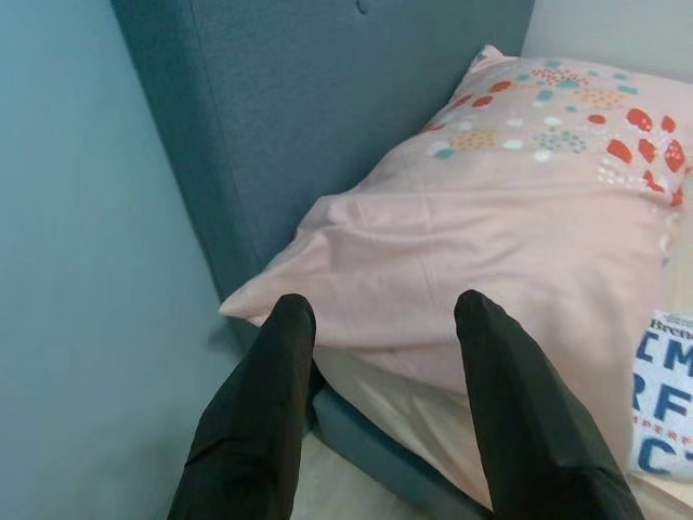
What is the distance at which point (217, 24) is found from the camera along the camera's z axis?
12.53 inches

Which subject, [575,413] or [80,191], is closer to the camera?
[575,413]

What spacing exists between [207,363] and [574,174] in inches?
21.19

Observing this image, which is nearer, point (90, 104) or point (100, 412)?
point (90, 104)

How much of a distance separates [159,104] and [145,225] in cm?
12.9

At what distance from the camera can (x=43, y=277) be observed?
0.388m

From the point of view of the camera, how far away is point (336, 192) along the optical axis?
55.0 cm

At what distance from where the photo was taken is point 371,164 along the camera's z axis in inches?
23.38

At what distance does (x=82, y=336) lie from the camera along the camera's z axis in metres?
0.449

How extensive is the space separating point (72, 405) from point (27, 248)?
204 mm

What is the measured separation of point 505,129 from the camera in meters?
0.514

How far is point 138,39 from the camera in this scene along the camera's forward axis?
0.341 m

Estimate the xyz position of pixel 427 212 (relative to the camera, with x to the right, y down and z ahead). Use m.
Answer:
(0.072, -0.043, 0.418)

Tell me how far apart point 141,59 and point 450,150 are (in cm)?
31.7

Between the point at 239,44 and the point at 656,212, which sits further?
the point at 656,212

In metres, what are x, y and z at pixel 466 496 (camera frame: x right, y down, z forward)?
(0.146, 0.300, 0.557)

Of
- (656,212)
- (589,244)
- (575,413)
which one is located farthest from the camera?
(656,212)

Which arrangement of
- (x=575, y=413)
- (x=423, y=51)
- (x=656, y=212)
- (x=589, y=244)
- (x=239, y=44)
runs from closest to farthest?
1. (x=575, y=413)
2. (x=239, y=44)
3. (x=589, y=244)
4. (x=656, y=212)
5. (x=423, y=51)

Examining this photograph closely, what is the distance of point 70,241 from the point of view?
39.3 cm

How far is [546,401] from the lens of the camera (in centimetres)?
7.0

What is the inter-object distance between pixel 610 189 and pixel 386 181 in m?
0.226

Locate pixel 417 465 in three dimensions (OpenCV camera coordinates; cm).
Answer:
(8.8, 27.3, 58.4)

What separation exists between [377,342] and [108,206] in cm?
27.9
